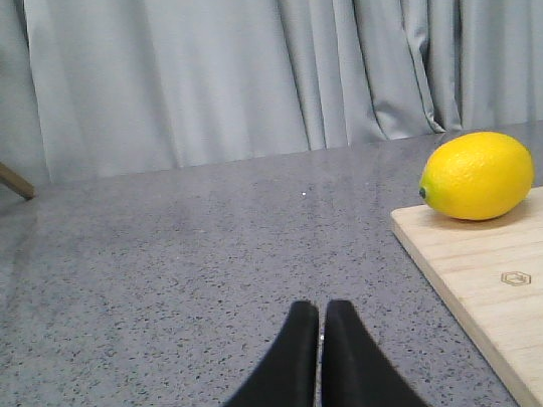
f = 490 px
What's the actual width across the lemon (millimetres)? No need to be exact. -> About 81 mm.
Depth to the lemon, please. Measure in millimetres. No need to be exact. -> About 346 mm.
